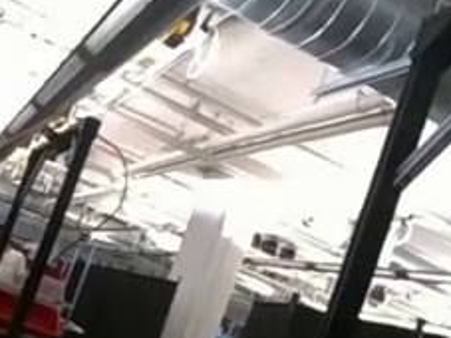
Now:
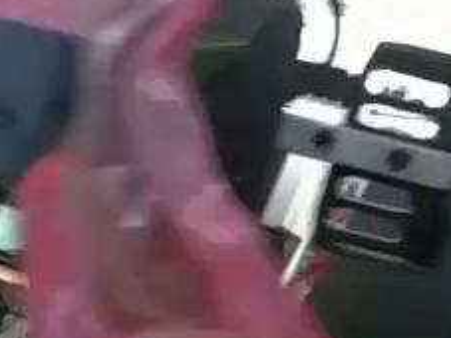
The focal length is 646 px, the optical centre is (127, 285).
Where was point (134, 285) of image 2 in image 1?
moved
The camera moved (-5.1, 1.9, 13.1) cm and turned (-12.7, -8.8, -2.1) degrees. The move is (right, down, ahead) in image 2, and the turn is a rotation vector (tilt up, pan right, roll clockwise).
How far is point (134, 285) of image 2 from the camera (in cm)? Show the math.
In image 1: it moved, so can't triangulate
Estimated depth ≈ 11.5 cm
